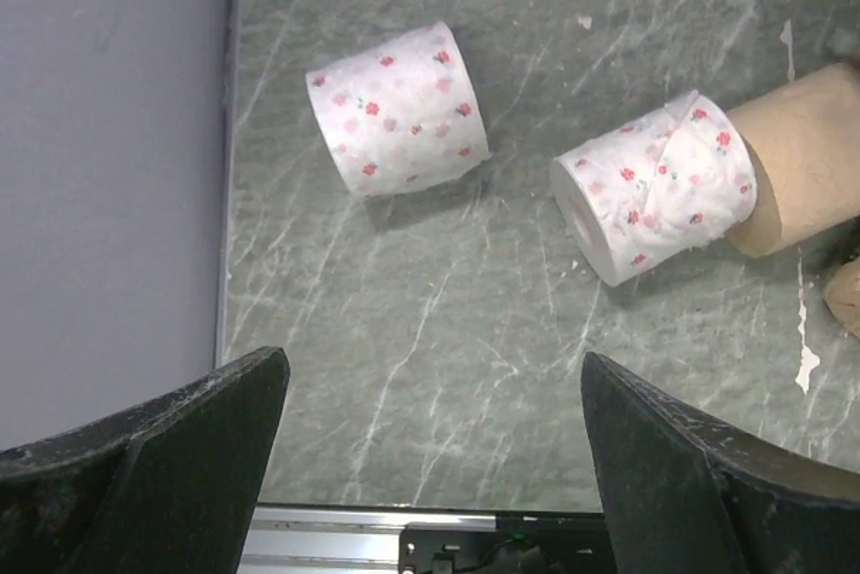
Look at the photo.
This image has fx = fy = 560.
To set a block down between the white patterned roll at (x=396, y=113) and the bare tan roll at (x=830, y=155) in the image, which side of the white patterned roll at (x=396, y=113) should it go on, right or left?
right

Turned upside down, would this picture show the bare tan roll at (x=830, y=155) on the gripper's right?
no

